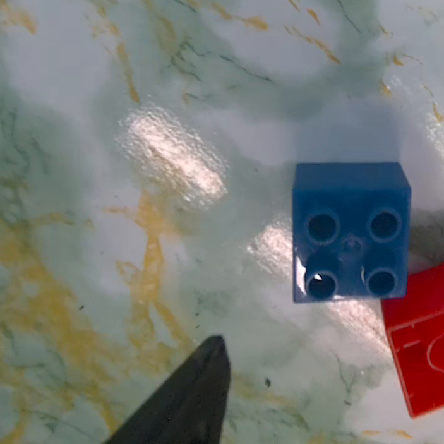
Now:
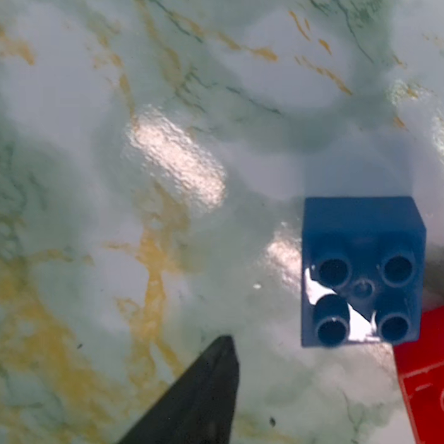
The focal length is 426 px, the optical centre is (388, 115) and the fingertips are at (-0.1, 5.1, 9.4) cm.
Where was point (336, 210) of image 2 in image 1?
[325, 173]
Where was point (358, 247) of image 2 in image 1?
[346, 204]
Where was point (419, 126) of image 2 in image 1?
[404, 93]
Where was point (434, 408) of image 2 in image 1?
[421, 362]
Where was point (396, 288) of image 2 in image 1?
[382, 244]
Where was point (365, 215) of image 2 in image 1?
[353, 178]
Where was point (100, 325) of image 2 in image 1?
[100, 287]
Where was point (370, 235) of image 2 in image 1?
[357, 193]
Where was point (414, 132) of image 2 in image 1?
[400, 99]
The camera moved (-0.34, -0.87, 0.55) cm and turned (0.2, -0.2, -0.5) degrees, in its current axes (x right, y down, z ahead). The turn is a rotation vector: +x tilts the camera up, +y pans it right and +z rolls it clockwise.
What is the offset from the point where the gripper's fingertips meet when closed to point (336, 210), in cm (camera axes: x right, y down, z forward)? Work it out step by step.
In image 1: (325, 173)
Lens distortion: small
With the camera's turn undone = (325, 173) rotated by (-0.2, 0.2, 0.5) degrees = (326, 174)
Shift in y = 174 - 210 = -36 px
Pixels from centre = 174 - 115 = 59 px
Depth = (focal length * move down - pixels from centre * move ahead) / shift = (426 * (-0.87) - 59 * 0.55) / (-36) = (-370.62 - 32.45) / (-36) = -403.07 / (-36) = 11.2 cm
Right of the camera = (x - centre x) * depth / focal length = (336 - 388) * 11.2 / 426 = -1.4 cm
Down from the camera = (y - centre y) * depth / focal length = (210 - 115) * 11.2 / 426 = 2.5 cm
From the fingertips = (right, down, depth) - fingertips = (-1.4, 2.5, 11.2) - (-0.1, 5.1, 9.4) = (-1.3, -2.6, 1.8) cm
Is that point where the fingertips would close? no
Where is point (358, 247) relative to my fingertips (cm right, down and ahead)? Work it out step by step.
In image 1: (346, 204)
Lens distortion: small
With the camera's turn undone = (346, 204) rotated by (-0.2, 0.2, 0.5) degrees = (347, 205)
Shift in y = 205 - 247 = -42 px
Pixels from centre = 205 - 115 = 90 px
Depth = (focal length * move down - pixels from centre * move ahead) / shift = (426 * (-0.87) - 90 * 0.55) / (-42) = (-370.62 - 49.5) / (-42) = -420.12 / (-42) = 10.0 cm
Right of the camera ~ -0.7 cm
Down from the camera ~ 2.9 cm
From the fingertips = (right, down, depth) - fingertips = (-0.7, 2.9, 10.0) - (-0.1, 5.1, 9.4) = (-0.6, -2.2, 0.6) cm
Is that point where the fingertips would close? no
